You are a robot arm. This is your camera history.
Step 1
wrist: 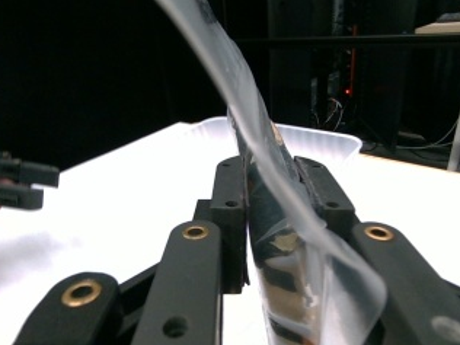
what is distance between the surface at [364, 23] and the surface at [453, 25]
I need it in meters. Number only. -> 0.941
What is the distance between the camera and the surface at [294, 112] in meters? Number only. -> 1.752
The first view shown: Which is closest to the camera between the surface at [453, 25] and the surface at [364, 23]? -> surface at [453, 25]
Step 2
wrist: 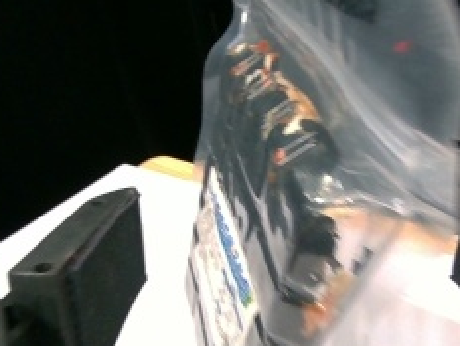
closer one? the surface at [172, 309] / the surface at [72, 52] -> surface at [172, 309]
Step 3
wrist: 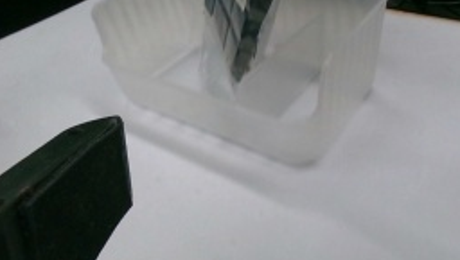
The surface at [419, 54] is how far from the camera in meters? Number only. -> 0.365
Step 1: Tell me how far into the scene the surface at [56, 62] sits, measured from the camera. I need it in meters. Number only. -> 1.177
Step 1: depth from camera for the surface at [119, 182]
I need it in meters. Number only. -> 0.534
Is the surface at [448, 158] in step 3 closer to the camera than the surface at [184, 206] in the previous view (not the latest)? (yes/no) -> yes
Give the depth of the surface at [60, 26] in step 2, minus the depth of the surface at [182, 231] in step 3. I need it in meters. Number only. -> 0.939
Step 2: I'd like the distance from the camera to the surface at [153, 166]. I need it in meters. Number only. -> 0.606
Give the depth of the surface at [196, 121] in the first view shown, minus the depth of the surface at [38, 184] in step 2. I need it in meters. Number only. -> 0.438
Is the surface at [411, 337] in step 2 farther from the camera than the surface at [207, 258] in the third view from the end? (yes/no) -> yes
